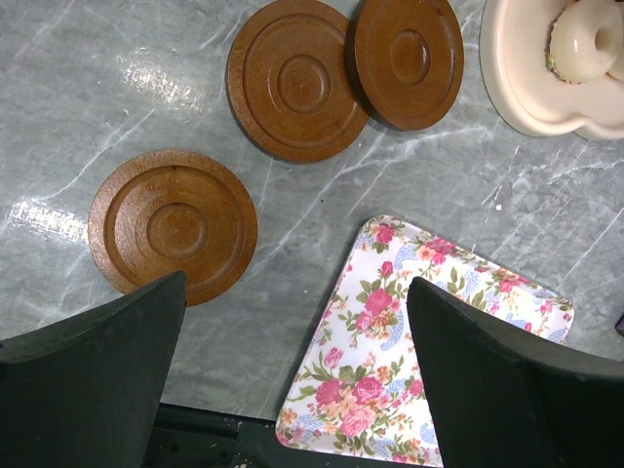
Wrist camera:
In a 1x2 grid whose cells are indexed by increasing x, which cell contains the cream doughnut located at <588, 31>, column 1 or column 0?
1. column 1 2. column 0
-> 1
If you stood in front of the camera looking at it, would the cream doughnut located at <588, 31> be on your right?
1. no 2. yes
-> 1
